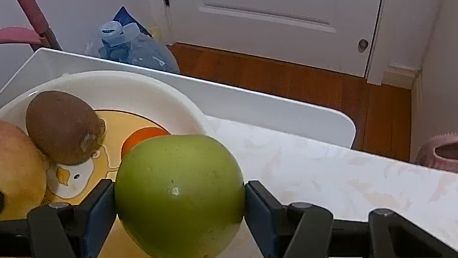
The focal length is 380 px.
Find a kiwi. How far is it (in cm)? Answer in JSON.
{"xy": [67, 131], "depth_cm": 25.6}
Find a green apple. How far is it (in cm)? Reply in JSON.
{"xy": [178, 185], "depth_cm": 12.0}
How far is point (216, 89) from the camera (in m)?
0.265
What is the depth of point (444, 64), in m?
0.835
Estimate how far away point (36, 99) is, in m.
0.281
